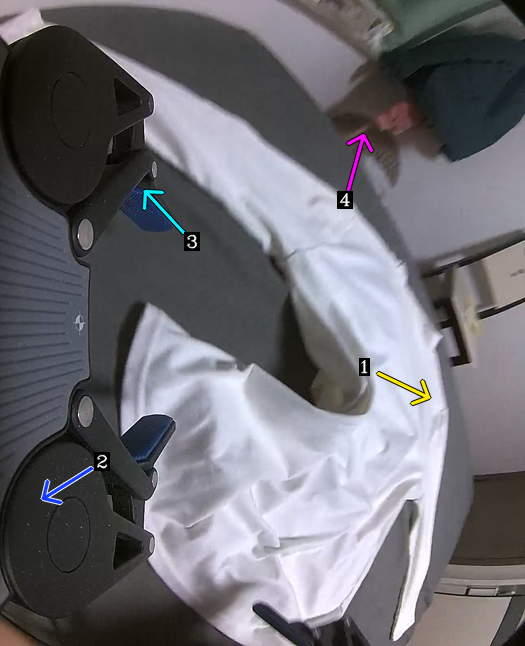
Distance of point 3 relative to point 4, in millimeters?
1475 millimeters.
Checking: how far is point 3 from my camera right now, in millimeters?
99 millimeters.
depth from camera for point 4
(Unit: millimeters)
1157 millimeters.
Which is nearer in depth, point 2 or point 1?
Point 2.
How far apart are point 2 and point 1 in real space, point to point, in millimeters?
493 millimeters.
